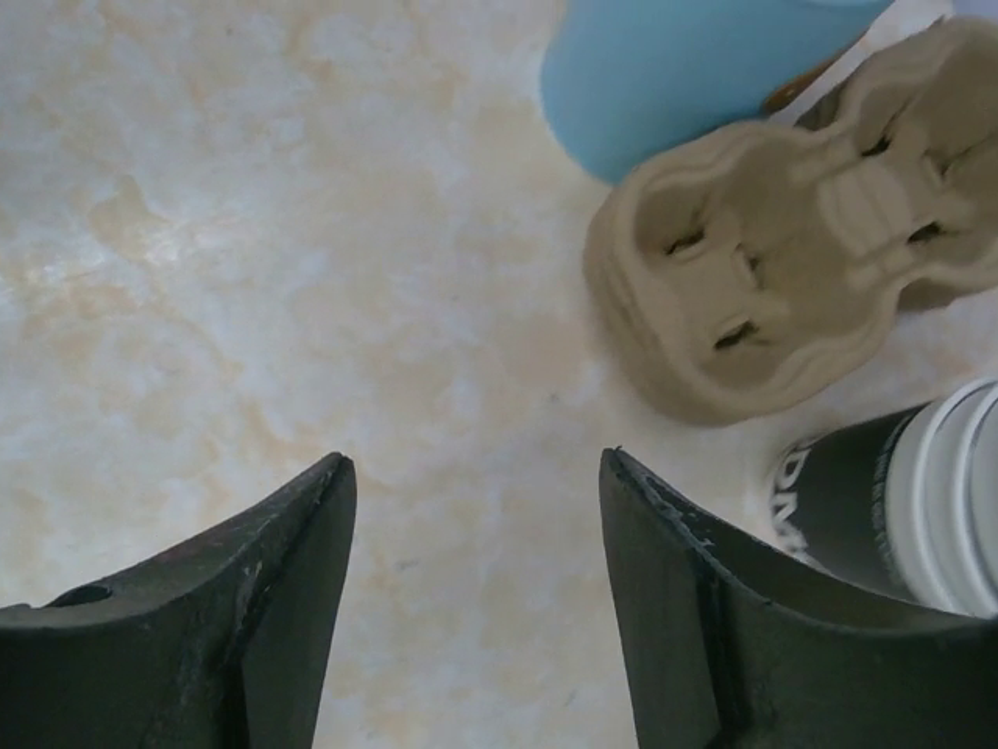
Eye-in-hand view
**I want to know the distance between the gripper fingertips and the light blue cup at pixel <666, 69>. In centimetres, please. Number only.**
18.1

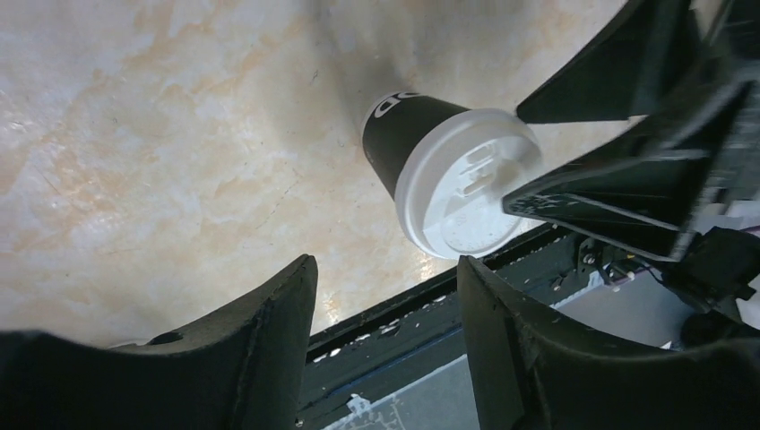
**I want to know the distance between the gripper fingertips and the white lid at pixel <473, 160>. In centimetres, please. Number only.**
7.5

